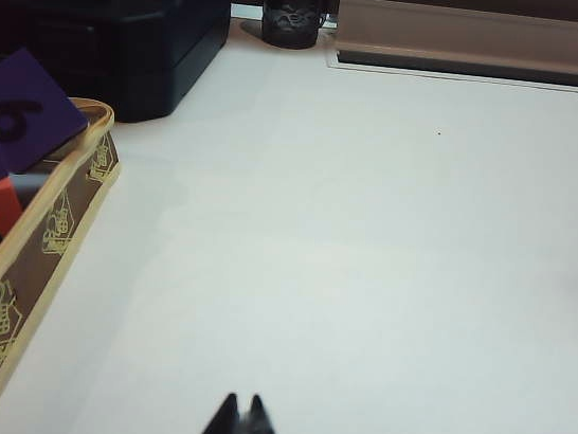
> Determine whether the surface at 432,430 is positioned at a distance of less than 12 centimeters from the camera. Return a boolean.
False
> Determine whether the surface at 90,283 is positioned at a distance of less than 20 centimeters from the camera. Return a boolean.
False
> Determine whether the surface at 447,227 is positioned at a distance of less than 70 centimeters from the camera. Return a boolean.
True
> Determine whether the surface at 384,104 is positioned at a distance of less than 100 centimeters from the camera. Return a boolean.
True
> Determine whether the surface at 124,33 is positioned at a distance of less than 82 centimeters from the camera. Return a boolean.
True
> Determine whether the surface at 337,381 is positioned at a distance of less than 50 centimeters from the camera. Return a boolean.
True
